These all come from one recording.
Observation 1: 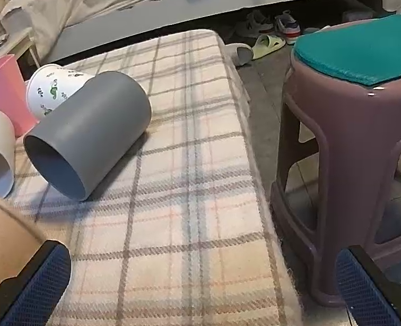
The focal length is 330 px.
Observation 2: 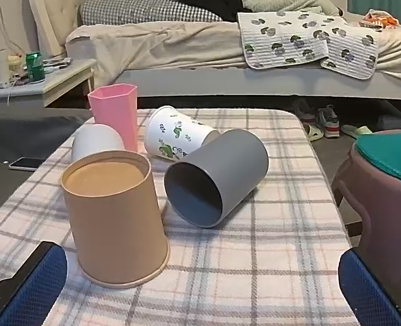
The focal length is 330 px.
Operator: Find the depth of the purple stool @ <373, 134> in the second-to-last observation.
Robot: approx. 38.6cm
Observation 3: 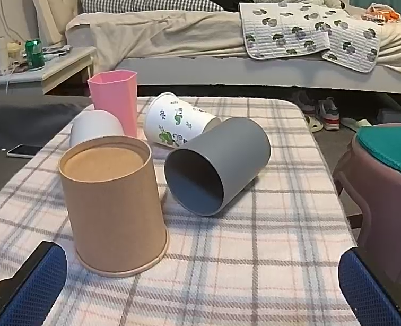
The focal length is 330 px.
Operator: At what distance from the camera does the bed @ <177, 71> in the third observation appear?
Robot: approx. 150.1cm
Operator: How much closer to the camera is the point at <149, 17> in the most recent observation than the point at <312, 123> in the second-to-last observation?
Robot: 23.3cm
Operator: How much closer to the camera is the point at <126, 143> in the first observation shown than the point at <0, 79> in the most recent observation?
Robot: 76.6cm
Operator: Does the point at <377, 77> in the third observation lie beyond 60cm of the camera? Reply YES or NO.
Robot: YES
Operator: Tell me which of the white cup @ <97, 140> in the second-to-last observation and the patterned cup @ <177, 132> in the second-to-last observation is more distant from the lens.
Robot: the patterned cup
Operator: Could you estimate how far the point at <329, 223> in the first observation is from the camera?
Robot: approx. 50.8cm
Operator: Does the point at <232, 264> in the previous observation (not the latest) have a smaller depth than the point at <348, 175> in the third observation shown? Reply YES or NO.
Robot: YES
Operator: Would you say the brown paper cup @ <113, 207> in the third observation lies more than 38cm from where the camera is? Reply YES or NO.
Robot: NO
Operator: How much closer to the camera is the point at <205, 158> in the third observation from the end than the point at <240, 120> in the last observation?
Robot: 8.6cm
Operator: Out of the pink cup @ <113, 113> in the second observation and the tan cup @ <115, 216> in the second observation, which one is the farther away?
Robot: the pink cup
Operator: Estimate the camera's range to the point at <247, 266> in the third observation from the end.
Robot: approx. 18.3cm
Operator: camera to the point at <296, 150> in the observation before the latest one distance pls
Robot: approx. 45.5cm
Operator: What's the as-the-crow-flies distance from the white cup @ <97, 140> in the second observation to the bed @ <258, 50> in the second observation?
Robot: approx. 123.6cm
